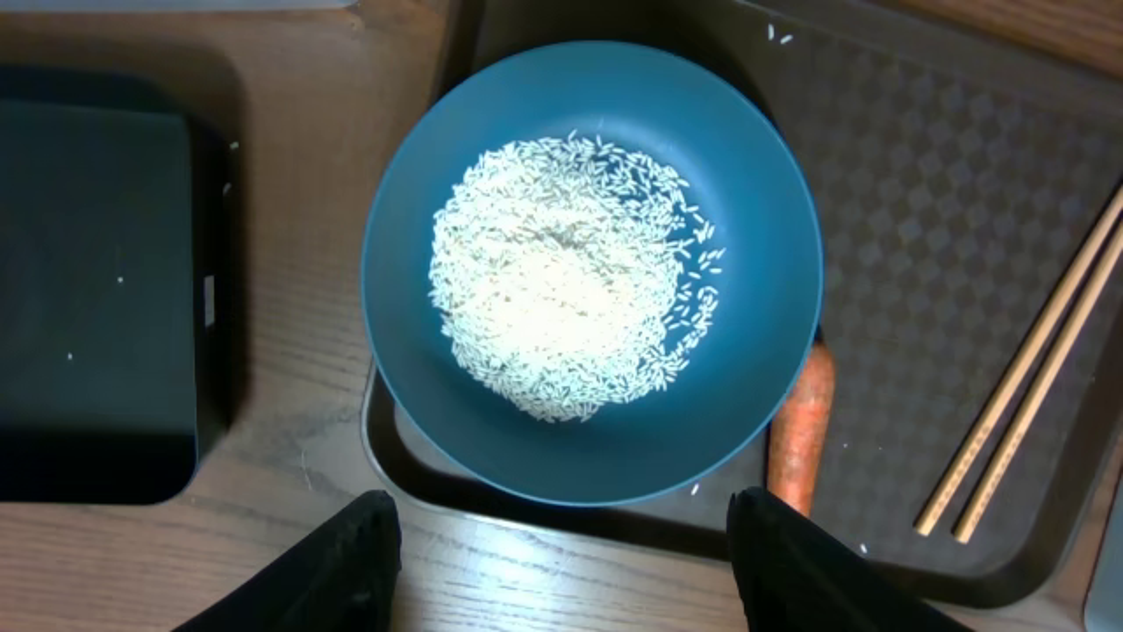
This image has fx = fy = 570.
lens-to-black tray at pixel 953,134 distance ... 301 mm
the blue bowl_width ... 205 mm
